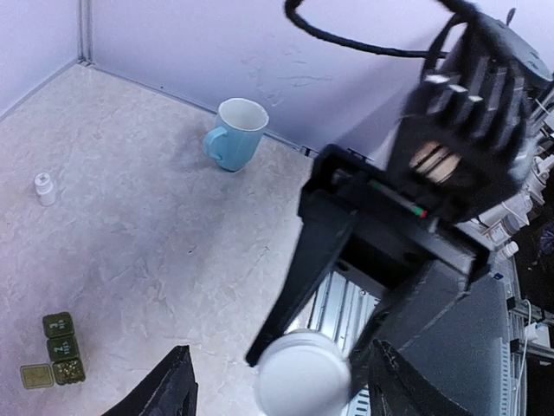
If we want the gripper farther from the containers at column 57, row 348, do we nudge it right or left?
right

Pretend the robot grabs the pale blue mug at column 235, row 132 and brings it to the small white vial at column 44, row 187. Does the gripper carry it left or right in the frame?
left

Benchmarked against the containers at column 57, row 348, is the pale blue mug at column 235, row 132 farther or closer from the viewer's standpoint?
farther

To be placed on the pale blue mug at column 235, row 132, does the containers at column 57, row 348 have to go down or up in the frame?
up

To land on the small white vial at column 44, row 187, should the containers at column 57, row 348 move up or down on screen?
up

